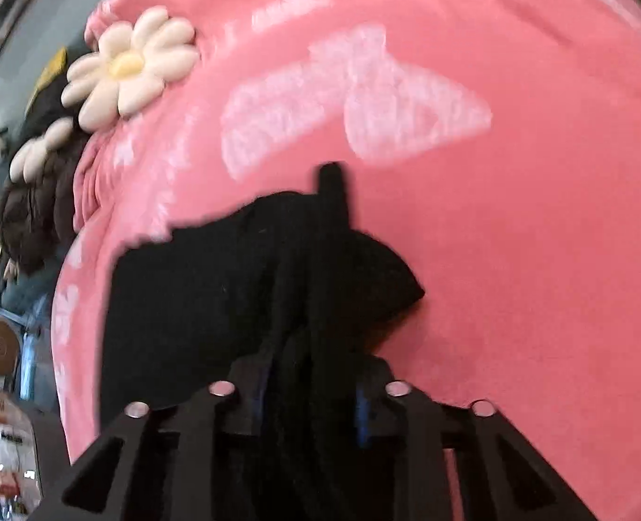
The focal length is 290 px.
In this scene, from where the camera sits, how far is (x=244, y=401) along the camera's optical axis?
0.076 meters

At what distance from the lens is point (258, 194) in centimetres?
19.8

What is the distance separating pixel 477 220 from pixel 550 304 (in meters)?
0.058

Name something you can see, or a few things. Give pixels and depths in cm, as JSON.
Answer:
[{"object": "daisy cushion", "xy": [128, 68], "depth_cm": 59.9}]

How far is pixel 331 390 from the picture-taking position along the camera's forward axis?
9.0 centimetres

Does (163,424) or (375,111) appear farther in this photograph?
(375,111)

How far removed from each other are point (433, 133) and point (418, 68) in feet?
0.317

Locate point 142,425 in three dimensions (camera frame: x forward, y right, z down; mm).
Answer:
(58, -48, 45)

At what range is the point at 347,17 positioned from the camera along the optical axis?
13.25 inches

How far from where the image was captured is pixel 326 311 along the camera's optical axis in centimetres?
10.4

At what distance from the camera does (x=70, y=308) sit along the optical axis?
36.5cm

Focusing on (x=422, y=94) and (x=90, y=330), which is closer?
(x=422, y=94)

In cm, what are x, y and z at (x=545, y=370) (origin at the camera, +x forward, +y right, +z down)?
(9.5, 10.3, 4.9)

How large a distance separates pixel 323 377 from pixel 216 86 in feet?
1.432

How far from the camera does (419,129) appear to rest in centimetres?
17.1

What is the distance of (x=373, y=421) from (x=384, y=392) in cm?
1.1

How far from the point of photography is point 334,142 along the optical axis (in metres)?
0.192

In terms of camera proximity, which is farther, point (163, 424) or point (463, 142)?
point (463, 142)
